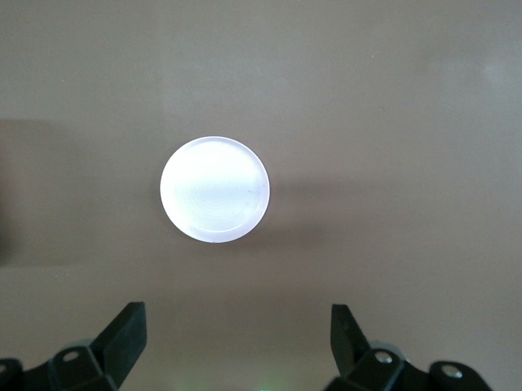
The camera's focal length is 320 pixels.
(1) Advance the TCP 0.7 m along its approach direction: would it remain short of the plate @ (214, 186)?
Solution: no
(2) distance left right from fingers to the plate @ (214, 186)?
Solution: I'd say 6.9 cm to the left.
